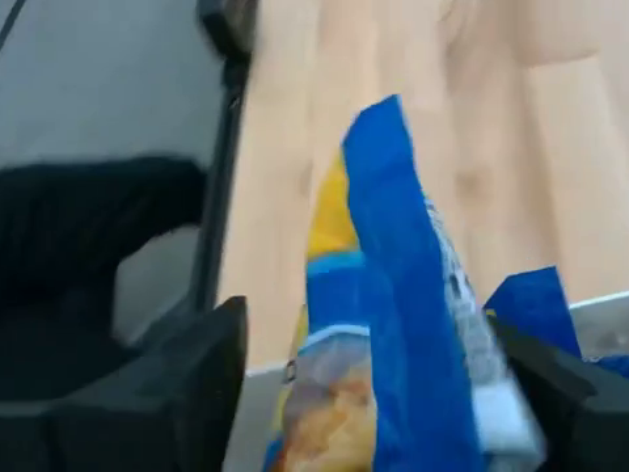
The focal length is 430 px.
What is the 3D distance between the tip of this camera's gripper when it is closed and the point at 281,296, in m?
0.14

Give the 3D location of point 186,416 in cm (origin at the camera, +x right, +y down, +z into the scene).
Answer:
(-1.9, 2.7, 6.4)

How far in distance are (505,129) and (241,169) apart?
6.83 inches

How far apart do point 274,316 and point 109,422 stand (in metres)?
0.20

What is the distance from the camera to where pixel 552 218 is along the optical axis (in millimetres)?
236

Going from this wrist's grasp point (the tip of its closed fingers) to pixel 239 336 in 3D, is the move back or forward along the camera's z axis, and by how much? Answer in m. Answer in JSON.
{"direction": "back", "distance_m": 0.019}

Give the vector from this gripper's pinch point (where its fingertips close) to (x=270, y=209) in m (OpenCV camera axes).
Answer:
(-0.037, -0.037, 0.169)

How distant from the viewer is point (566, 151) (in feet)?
0.82

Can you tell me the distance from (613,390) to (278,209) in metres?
0.23

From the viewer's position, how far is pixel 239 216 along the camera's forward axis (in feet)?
0.92

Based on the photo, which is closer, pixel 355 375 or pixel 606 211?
pixel 355 375

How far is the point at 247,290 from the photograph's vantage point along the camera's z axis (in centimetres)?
25.5

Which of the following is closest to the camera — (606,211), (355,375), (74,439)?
(74,439)

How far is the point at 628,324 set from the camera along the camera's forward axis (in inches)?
5.71

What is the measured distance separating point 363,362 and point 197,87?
318 mm

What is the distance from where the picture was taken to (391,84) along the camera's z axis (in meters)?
0.30

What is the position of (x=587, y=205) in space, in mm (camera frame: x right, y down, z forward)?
(150, -17, 235)

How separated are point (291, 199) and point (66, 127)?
1390mm

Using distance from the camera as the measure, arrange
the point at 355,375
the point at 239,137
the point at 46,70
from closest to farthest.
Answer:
the point at 355,375
the point at 239,137
the point at 46,70

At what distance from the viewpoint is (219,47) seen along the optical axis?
0.33 m

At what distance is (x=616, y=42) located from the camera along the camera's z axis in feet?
0.91

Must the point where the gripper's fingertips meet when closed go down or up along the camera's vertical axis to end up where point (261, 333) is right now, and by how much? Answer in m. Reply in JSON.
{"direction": "down", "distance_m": 0.037}

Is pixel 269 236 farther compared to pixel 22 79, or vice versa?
pixel 22 79

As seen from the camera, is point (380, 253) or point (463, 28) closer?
point (380, 253)

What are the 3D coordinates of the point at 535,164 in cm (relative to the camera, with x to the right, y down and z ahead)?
(13.0, -4.2, 25.2)

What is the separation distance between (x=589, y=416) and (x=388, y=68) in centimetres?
29.2

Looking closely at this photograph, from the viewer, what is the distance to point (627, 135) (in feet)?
0.81
